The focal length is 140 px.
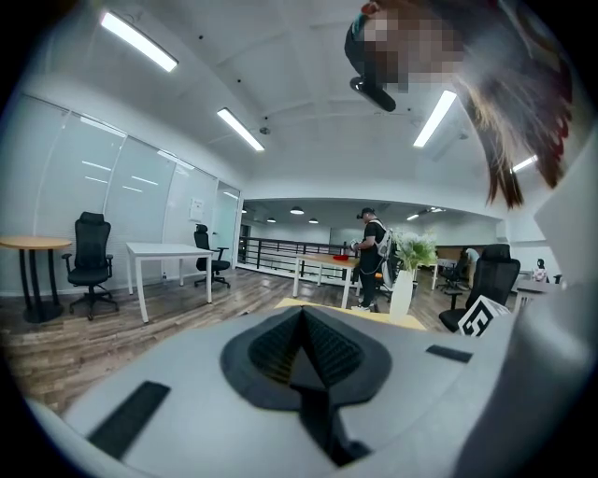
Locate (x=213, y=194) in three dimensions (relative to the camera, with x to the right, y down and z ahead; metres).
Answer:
(-1.998, -1.020, 2.874)

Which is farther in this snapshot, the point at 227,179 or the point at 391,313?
the point at 227,179

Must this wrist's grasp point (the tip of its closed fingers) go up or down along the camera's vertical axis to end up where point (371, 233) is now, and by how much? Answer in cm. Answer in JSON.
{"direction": "up", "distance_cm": 12.3}

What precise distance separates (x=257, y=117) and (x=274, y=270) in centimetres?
372.3

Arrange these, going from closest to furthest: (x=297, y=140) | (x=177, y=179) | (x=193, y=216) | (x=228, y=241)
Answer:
(x=177, y=179) → (x=193, y=216) → (x=297, y=140) → (x=228, y=241)

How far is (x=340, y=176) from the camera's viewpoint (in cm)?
312.7

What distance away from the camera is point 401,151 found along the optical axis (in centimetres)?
275.5

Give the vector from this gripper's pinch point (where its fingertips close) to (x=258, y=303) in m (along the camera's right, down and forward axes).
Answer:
(-0.638, 0.930, 1.855)

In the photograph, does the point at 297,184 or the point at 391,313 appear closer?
the point at 391,313

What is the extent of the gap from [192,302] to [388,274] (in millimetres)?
2811

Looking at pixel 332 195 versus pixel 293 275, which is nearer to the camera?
pixel 332 195

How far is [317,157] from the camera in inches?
130.54

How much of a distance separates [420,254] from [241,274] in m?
3.543

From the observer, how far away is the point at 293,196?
3405 mm

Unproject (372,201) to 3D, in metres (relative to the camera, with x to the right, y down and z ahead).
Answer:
(1.657, -0.867, 2.979)

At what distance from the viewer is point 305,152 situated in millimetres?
3413

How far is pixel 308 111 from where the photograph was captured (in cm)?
230.1

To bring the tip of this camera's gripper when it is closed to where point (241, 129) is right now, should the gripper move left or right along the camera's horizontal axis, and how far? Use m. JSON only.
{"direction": "left", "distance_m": 0.975}

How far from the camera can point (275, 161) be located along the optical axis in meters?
3.638

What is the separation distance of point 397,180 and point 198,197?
4435 mm

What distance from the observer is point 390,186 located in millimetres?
2817

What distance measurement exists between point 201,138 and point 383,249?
4.054 meters

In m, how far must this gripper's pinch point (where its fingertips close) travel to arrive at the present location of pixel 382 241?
2.074

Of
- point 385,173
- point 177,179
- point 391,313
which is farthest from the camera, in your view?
point 385,173

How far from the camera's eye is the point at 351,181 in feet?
10.022

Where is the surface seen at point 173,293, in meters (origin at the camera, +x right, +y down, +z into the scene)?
(-1.923, 0.834, 1.627)

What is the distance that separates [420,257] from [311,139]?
12.322 feet
